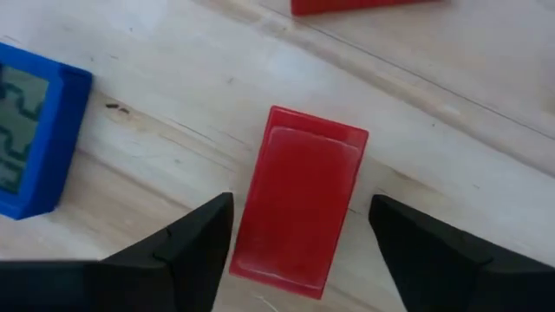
[INFO] gripper-frame vertical shift to the small red rectangular block: up: 1.3 centimetres
[INFO] fingertip-to-small red rectangular block lateral offset: left: 0.4 centimetres
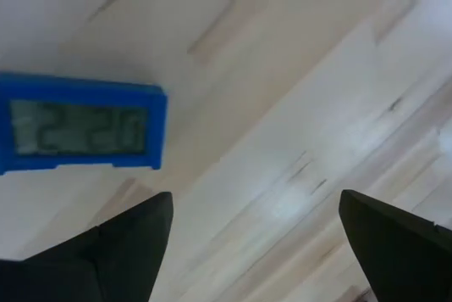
[INFO] gripper-frame vertical shift to the blue clock at 69,125: up: 3.1 centimetres
[INFO] fingertip-to-blue clock at 69,125 lateral offset: left: 7.2 centimetres
